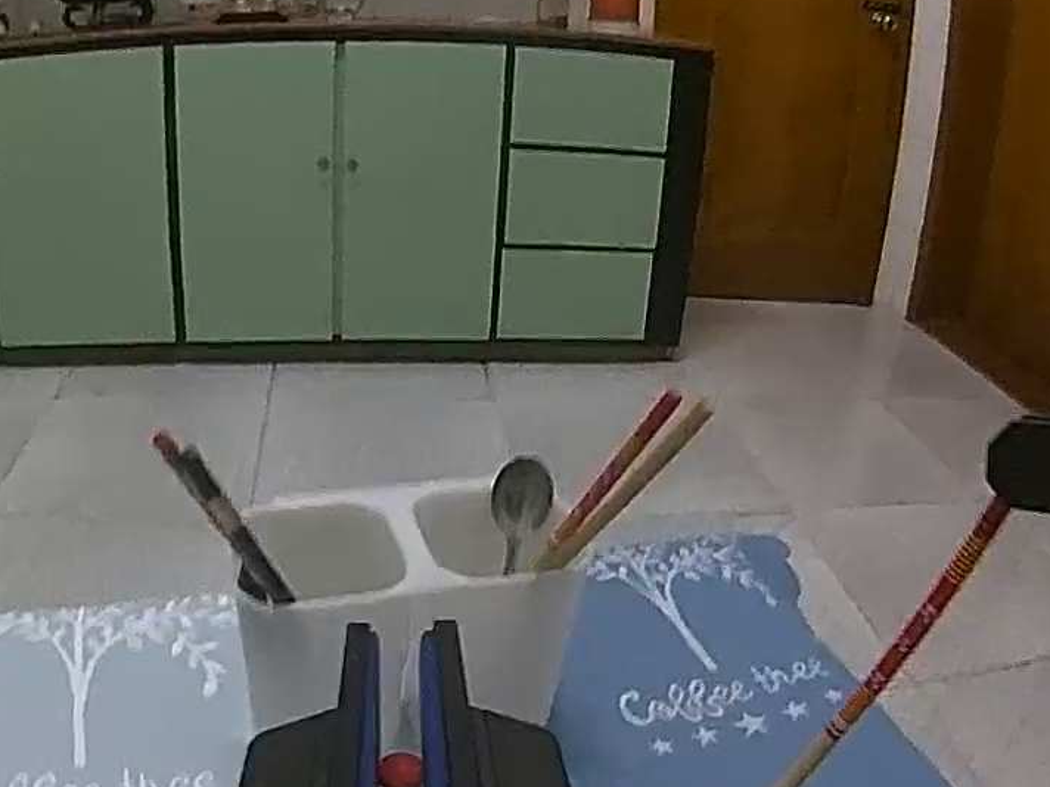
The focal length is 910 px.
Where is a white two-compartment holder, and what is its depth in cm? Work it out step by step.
Pixel: (400, 559)
Endpoints: (239, 628), (579, 594)
Apparent size = √((579 − 239)² + (628 − 594)²) = 342 px
Physical size ≈ 14.3 cm
Depth = focal length × physical size ÷ apparent size = 910 × 14.3 ÷ 342 = 38.0 cm
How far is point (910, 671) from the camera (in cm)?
117.3
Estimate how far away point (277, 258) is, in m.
2.015
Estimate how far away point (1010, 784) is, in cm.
94.9
